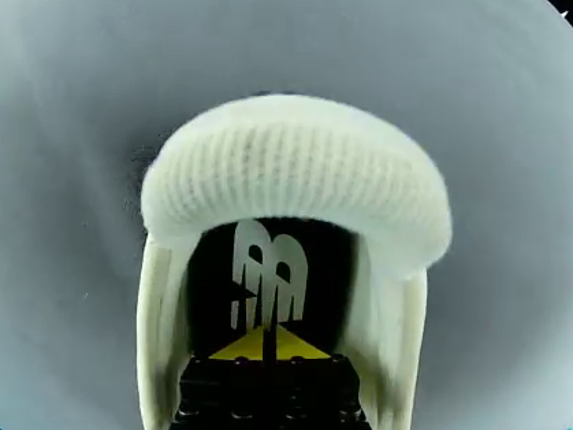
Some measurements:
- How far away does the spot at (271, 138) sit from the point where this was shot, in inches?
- The spot at (271, 138) sits about 1.8 inches away.
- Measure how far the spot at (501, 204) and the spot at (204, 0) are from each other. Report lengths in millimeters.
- 239 millimeters
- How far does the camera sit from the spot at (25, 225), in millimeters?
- The spot at (25, 225) sits about 129 millimeters away.
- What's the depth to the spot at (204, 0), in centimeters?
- It's roughly 13.9 centimeters from the lens.
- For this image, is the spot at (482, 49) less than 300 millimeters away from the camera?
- yes
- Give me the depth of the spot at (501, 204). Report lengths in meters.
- It's about 0.162 meters away.
